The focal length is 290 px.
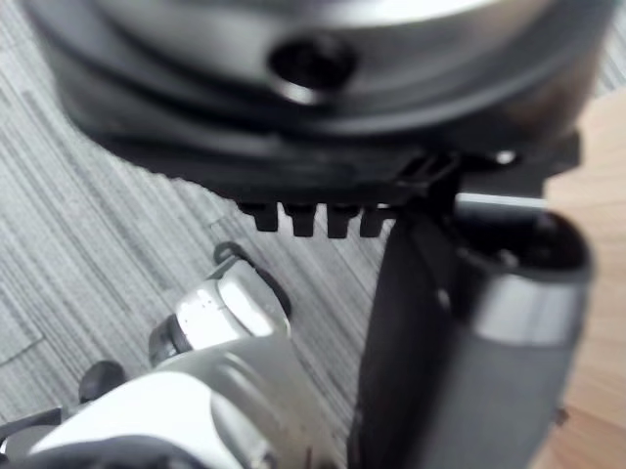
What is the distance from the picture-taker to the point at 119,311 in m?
0.514

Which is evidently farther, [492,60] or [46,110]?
[46,110]

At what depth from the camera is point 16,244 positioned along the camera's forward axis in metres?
0.477

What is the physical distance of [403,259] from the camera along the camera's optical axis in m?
0.061

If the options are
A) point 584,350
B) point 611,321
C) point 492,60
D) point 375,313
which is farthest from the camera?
point 584,350

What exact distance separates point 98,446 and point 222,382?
4.5cm

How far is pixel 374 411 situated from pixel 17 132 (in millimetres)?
708

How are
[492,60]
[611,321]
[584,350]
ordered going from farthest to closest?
1. [584,350]
2. [611,321]
3. [492,60]

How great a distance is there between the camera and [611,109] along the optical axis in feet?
0.893

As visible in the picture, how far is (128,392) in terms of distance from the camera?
9.7 centimetres

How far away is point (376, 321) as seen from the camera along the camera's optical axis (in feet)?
0.226

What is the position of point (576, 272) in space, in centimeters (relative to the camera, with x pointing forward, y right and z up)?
(4.1, 3.5, -0.3)

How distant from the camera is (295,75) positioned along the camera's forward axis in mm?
44

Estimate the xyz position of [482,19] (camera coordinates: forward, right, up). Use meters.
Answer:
(0.037, 0.020, 0.030)

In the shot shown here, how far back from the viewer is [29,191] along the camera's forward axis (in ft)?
1.575

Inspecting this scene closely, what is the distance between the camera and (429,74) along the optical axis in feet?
0.138

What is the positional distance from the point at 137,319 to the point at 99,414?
51.5 cm

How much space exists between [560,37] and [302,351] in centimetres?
60.1

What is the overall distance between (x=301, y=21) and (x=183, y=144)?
2.8 centimetres

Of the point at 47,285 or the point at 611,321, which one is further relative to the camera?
the point at 47,285

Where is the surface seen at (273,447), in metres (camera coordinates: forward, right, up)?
(0.109, -0.020, -0.072)

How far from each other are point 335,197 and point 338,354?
579mm

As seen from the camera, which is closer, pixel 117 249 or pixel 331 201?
pixel 331 201
